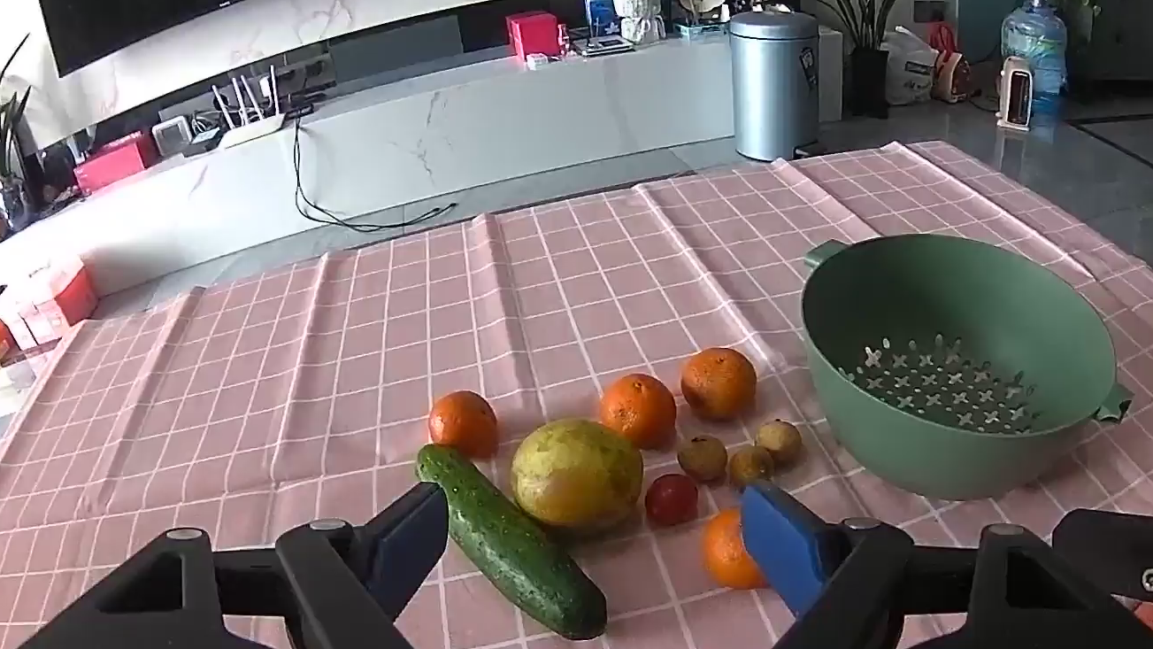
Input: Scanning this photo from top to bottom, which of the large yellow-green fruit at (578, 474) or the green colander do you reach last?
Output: the large yellow-green fruit
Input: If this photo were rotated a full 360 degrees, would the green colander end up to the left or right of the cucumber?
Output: right
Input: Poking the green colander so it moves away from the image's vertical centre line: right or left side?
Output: left
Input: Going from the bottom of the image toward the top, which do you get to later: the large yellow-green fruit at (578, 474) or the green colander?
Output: the green colander
